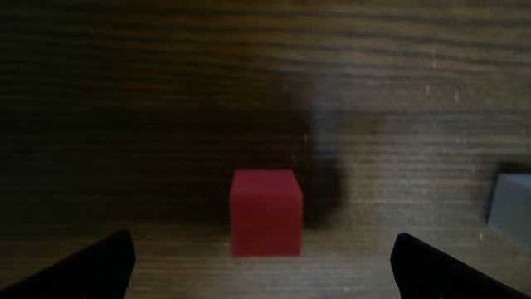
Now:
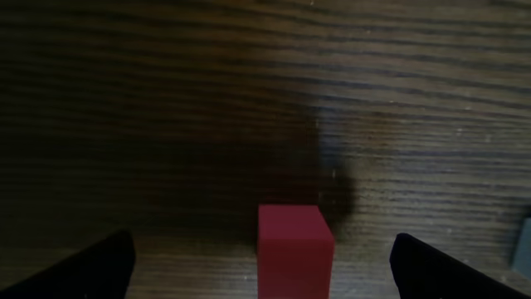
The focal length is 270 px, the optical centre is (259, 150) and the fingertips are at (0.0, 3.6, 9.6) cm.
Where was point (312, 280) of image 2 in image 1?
[283, 235]
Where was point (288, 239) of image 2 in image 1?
[257, 194]
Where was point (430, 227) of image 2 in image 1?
[405, 188]
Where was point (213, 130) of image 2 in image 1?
[185, 99]
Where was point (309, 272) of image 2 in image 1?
[280, 227]
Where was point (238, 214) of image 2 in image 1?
[216, 181]
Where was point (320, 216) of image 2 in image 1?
[294, 178]
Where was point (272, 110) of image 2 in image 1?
[240, 77]
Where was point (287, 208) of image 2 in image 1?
[262, 173]
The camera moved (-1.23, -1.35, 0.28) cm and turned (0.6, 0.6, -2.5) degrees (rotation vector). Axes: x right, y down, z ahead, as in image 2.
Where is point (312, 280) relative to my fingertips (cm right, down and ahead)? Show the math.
Same point in image 1: (283, 235)
Lens distortion: small
Without the rotation = (283, 235) rotated by (-0.6, -0.6, 2.5) degrees = (276, 239)
Disparity in y = 239 - 280 = -41 px
Pixels from centre = 239 - 150 = 89 px
Depth = (focal length × move down - pixels from centre × move ahead) / disparity = (270 × (-1.35) - 89 × 0.28) / (-41) = (-364.5 - 24.92) / (-41) = -389.42 / (-41) = 9.5 cm
Right of the camera = (x - centre x) × depth / focal length = (312 - 259) × 9.5 / 270 = 1.9 cm
Down from the camera = (y - centre y) × depth / focal length = (280 - 150) × 9.5 / 270 = 4.6 cm
From the fingertips = (right, down, depth) - fingertips = (1.9, 4.6, 9.5) - (0.0, 3.6, 9.6) = (1.9, 1.0, -0.1) cm
If I closed now, would that point be between the fingertips? yes
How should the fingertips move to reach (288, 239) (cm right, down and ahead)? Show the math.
Same point in image 1: (257, 194)
Lens distortion: small
Without the rotation = (257, 194) rotated by (-0.6, -0.6, 2.5) degrees = (252, 197)
Disparity in y = 197 - 239 = -42 px
Pixels from centre = 197 - 150 = 47 px
Depth = (focal length × move down - pixels from centre × move ahead) / disparity = (270 × (-1.35) - 47 × 0.28) / (-42) = (-364.5 - 13.16) / (-42) = -377.66 / (-42) = 9.0 cm
Right of the camera = (x - centre x) × depth / focal length = (288 - 259) × 9.0 / 270 = 1.0 cm
Down from the camera = (y - centre y) × depth / focal length = (239 - 150) × 9.0 / 270 = 3.0 cm
From the fingertips = (right, down, depth) - fingertips = (1.0, 3.0, 9.0) - (0.0, 3.6, 9.6) = (1.0, -0.6, -0.6) cm
If I closed now, would that point be between the fingertips? yes
